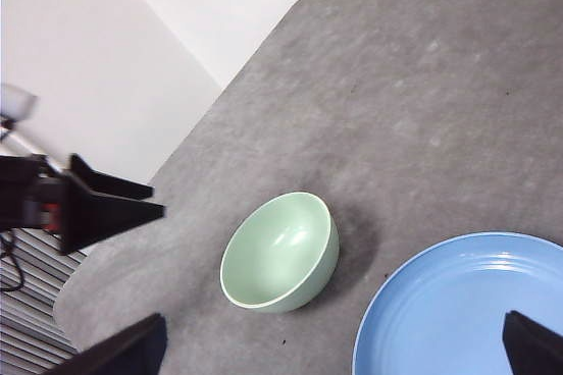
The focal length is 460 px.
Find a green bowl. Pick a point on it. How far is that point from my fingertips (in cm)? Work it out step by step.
Where the fingertips would meet: at (338, 326), depth ≈ 12.3 cm
Green bowl: at (279, 258), depth ≈ 53.0 cm
Forward = object depth - fingertip depth = 53.0 - 12.3 = 40.7 cm
Right of the fingertips ≈ -6.4 cm
Down from the fingertips ≈ 1.9 cm
Distance = sqrt(forward^2 + right^2 + down^2) = sqrt(40.7^2 + (-6.4)^2 + 1.9^2) = 41.2 cm
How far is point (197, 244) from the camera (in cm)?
63.4
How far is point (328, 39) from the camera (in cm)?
78.2
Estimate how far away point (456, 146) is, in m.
0.49
